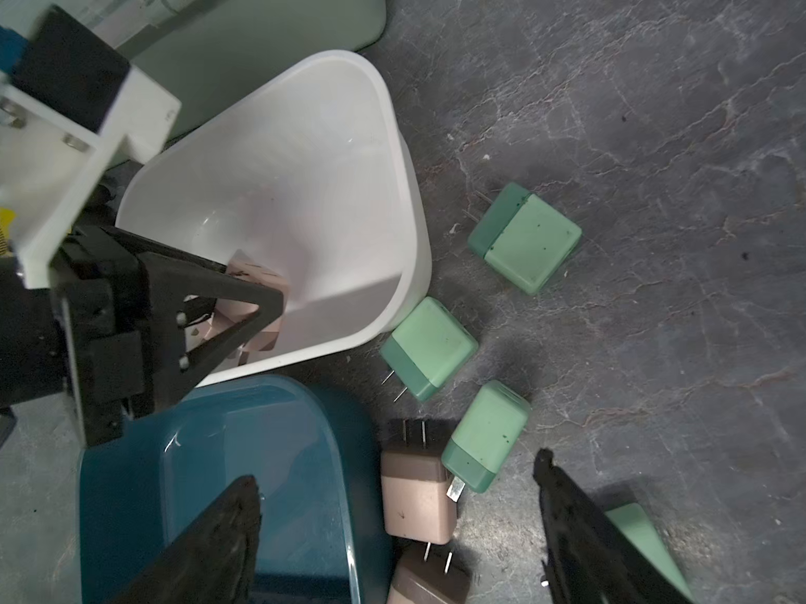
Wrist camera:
<question>For the white tub @ column 290, row 183, give the up-or-down offset from the gripper's boresight in the wrist image. Give it in cm.</question>
<answer>Moving 4.2 cm up aligns it.</answer>
<question>how much the gripper must go left-right, up-down and front-back for touching the mint green plug @ column 523, row 237 (cm)?</question>
<answer>Roughly 6.7 cm right, 3.4 cm up and 12.2 cm forward.</answer>
<question>What's the distance from the claw tips to the dark teal rounded plastic tub @ column 263, row 426 (cm)?</question>
<answer>The dark teal rounded plastic tub @ column 263, row 426 is 22.1 cm away.</answer>
